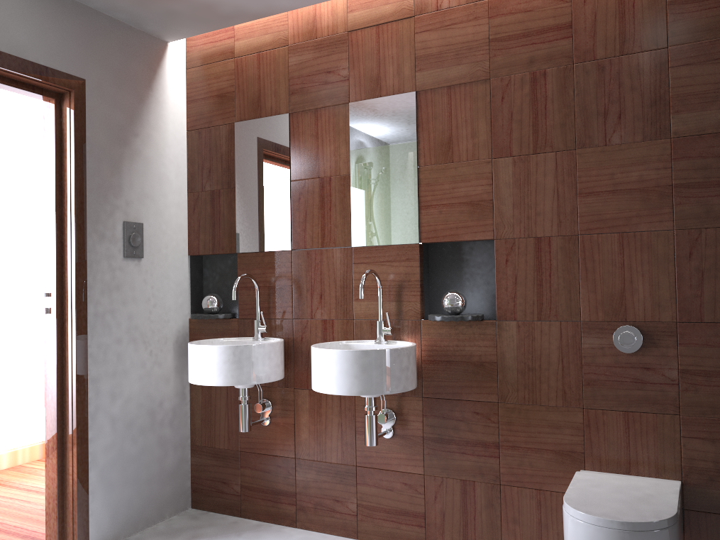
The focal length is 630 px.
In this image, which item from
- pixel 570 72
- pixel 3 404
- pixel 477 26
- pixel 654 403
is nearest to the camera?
pixel 654 403

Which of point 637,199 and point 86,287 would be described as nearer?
point 637,199

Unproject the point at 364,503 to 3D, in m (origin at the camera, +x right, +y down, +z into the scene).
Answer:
(0.02, 1.01, 2.71)

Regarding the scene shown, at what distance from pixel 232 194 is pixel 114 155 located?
0.56m

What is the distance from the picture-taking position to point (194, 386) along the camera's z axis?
10.4 ft

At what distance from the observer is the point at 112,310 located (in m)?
2.77

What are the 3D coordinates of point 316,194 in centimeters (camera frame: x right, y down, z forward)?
(-20, -34, 285)

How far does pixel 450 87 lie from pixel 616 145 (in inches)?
27.3

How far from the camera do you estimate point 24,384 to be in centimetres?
408

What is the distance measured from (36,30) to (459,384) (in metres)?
2.18

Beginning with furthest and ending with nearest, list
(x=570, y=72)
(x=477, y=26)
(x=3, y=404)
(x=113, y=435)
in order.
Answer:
(x=3, y=404), (x=113, y=435), (x=477, y=26), (x=570, y=72)

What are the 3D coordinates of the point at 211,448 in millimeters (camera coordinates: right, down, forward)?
(-735, 879, 3106)

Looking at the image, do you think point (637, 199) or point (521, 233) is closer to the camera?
point (637, 199)

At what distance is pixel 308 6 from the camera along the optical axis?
9.00 ft

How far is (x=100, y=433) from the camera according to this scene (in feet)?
8.82

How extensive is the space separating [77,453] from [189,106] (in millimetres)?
1727

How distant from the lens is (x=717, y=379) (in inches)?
82.5

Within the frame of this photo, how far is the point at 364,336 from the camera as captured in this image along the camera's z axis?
2721 millimetres

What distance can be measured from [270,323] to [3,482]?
2038mm

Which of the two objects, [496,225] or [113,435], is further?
[113,435]

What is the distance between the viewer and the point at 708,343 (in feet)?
6.92

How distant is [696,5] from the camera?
2143 mm

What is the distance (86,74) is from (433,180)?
1.54 meters
